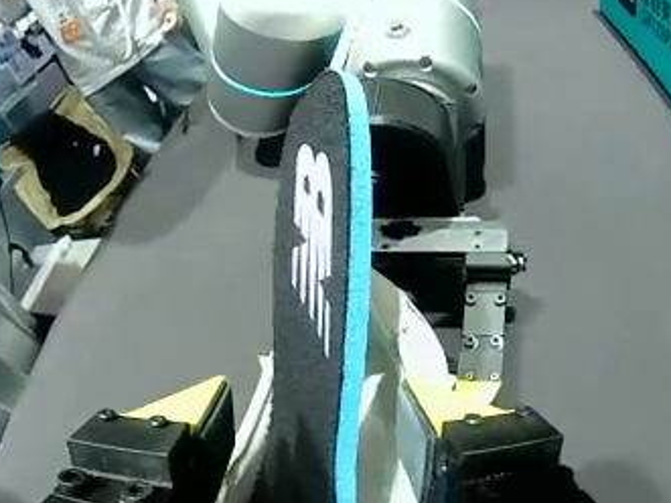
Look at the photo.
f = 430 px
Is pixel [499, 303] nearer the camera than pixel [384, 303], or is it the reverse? pixel [384, 303]
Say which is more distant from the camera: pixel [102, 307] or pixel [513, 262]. pixel [102, 307]
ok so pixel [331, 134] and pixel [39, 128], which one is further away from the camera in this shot pixel [39, 128]
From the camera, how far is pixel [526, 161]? 31.5 centimeters
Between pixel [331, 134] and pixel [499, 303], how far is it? 12.4 centimeters
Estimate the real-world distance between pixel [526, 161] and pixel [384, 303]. 23.3 centimeters
